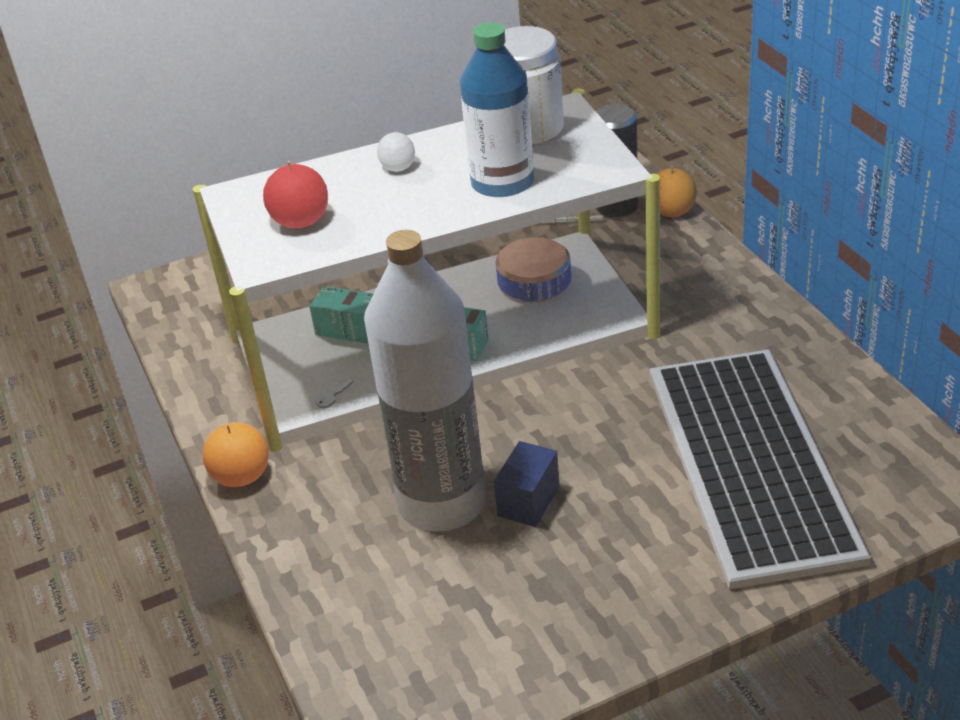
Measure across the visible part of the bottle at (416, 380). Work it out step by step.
True size ~ 8.5 cm
Edge pixels: (377, 388), (471, 371)
Apparent size = sqrt((471 - 377)**2 + (388 - 371)**2) = 96 px
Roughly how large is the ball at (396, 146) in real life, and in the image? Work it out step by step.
True size ~ 3.8 cm
Edge pixels: (396, 133), (396, 170)
Apparent size = 170 - 133 = 37 px
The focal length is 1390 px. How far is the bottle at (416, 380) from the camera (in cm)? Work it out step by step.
Distance = focal length * true size / apparent size = 1390 * 8.5 / 96 = 123.1 cm
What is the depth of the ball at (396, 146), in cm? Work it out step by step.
Distance = focal length * true size / apparent size = 1390 * 3.8 / 37 = 142.8 cm
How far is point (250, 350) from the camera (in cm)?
135.2
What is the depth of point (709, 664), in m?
1.206
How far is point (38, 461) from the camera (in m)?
2.808
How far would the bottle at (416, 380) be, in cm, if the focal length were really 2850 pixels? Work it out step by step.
Distance = focal length * true size / apparent size = 2850 * 8.5 / 96 = 252.3 cm
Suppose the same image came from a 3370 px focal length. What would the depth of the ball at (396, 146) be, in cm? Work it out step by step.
Distance = focal length * true size / apparent size = 3370 * 3.8 / 37 = 346.1 cm
